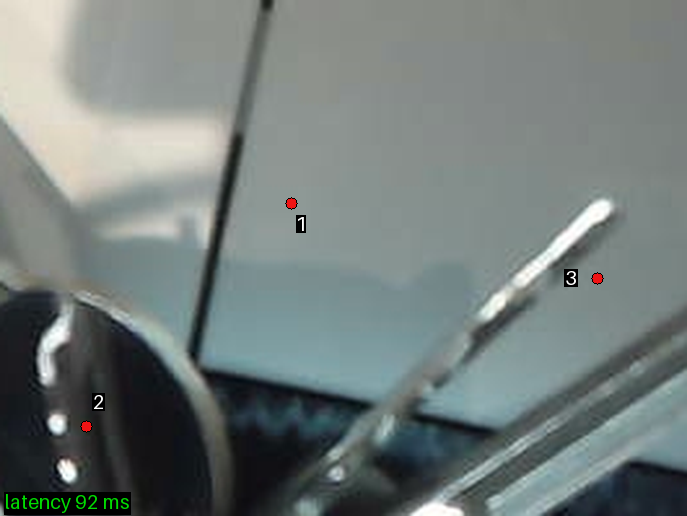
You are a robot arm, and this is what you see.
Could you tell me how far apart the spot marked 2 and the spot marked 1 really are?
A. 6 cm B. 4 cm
B.

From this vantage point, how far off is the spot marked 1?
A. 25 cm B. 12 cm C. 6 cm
B.

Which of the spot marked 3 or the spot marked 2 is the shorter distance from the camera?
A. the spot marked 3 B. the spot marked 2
B.

